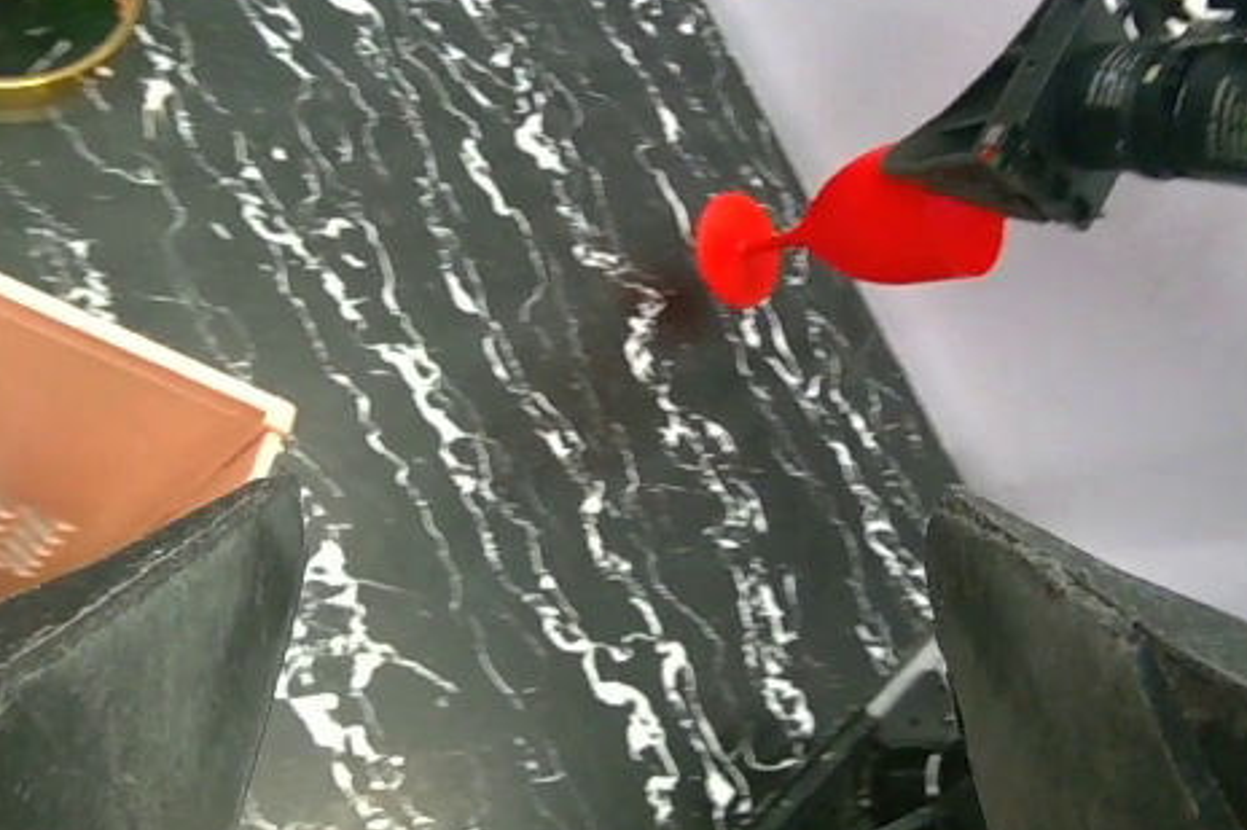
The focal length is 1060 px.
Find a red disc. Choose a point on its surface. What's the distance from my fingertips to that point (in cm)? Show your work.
Where the fingertips would meet: pixel (609, 509), depth ~ 14.9 cm
Red disc: pixel (735, 226), depth ~ 68.2 cm
Ahead = object depth - fingertip depth = 68.2 - 14.9 = 53.3 cm
Right of the fingertips ~ 7.4 cm
Down from the fingertips ~ -11.4 cm
Distance = sqrt(ahead**2 + right**2 + down**2) = sqrt(53.3**2 + 7.4**2 + (-11.4)**2) = 55.0 cm
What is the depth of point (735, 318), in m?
0.726
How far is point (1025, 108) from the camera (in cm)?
45.5
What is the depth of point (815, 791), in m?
0.620
